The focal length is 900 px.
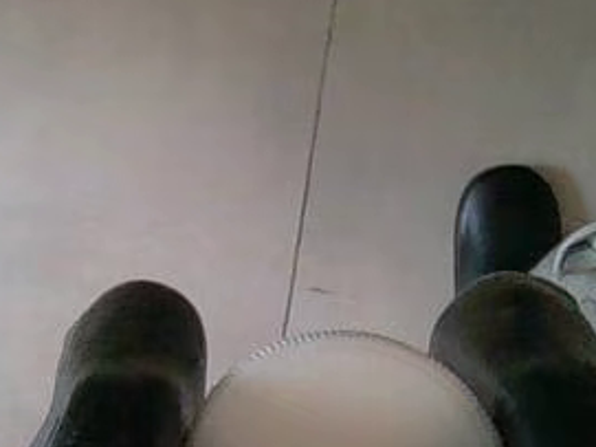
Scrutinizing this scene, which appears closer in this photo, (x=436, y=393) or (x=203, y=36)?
(x=436, y=393)

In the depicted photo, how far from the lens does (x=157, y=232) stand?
62.0 cm

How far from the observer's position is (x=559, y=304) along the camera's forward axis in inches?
3.57

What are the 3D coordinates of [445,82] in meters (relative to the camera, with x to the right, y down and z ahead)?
(0.094, -0.090, 0.590)

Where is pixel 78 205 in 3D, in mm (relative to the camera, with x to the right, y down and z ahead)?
(-154, -12, 623)

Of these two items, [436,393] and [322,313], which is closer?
[436,393]

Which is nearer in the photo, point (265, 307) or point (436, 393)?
point (436, 393)

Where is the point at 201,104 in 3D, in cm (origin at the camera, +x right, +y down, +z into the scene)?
(-6.5, -7.9, 60.6)

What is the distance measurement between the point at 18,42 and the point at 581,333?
58.3cm

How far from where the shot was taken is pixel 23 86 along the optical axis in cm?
61.5

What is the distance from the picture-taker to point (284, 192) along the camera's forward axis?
23.95 inches

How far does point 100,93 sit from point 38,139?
0.055m

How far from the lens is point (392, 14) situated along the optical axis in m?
0.588

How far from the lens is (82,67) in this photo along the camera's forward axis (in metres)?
0.609

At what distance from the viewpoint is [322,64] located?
1.952ft

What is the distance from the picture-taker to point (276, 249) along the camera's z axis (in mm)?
614

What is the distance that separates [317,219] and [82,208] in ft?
0.540

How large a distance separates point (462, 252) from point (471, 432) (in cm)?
51.8

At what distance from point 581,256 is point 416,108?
0.264m

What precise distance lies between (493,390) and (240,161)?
53.4 cm

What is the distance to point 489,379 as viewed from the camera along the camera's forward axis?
0.270 ft
